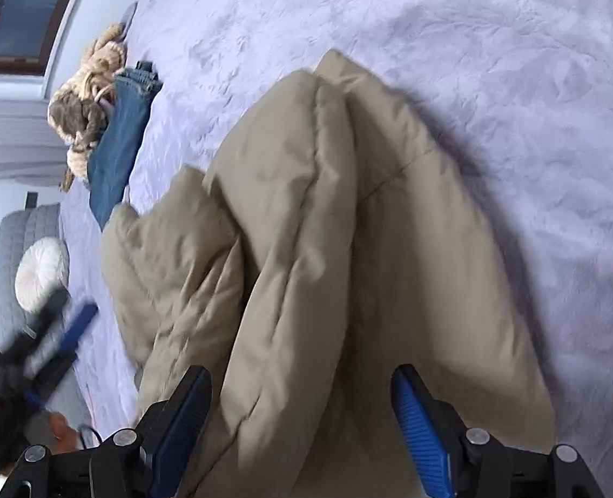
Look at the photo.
> Guess how far the spot at pixel (60, 178) is from the lens. I need it in inches. Digits only.
79.1
> How far does the camera sit from the spot at pixel (492, 203)? I need it in inches. Digits only.
6.5
> Looking at this photo, what's the depth of the spot at pixel (199, 88)? I need it in inches. Digits only.
16.3
> What's the camera's distance to the spot at pixel (94, 333)? I need it in inches. Digits only.
33.5
> How far away does the spot at pixel (33, 296) sit from the point where this was shot? I need it in inches. Digits only.
44.1
